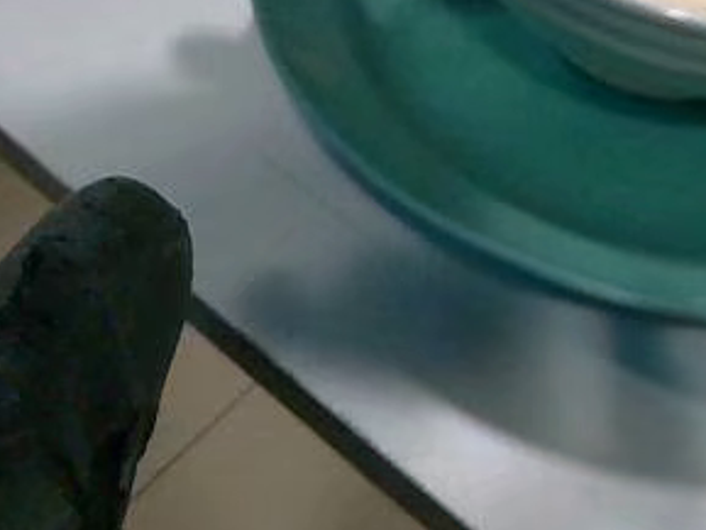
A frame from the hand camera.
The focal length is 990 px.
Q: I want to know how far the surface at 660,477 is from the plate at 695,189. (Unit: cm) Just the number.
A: 7.6
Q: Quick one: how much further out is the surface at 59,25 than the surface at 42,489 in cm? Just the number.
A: 20.5
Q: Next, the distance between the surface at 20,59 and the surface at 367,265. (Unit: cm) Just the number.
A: 11.3
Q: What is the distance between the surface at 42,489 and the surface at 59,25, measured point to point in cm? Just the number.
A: 22.8
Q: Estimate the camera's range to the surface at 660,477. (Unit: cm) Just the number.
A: 20.5
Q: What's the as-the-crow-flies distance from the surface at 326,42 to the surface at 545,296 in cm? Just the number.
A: 8.1
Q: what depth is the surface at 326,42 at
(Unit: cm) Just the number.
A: 24.0
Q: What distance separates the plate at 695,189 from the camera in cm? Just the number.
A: 24.2
